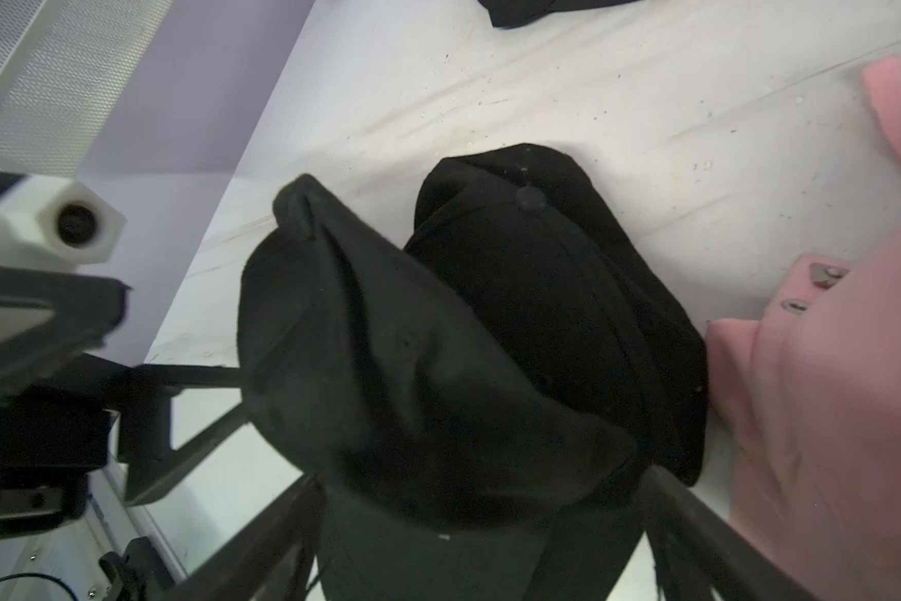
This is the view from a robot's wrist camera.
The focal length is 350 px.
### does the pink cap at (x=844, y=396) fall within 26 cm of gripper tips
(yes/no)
Yes.

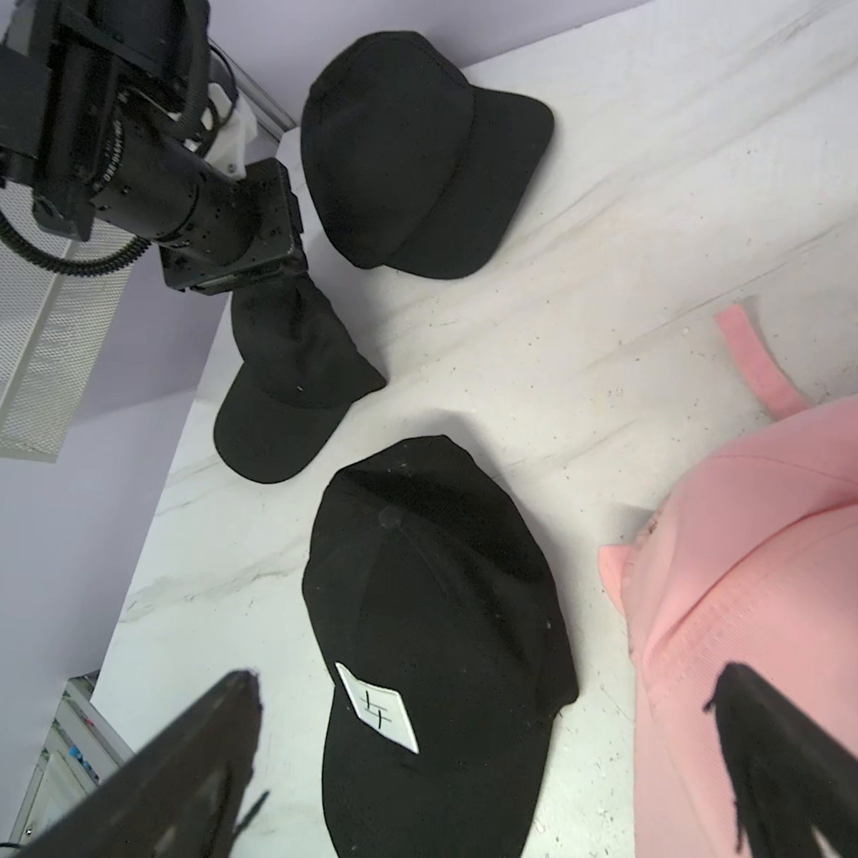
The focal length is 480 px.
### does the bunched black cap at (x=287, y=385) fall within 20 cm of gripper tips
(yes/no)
No.

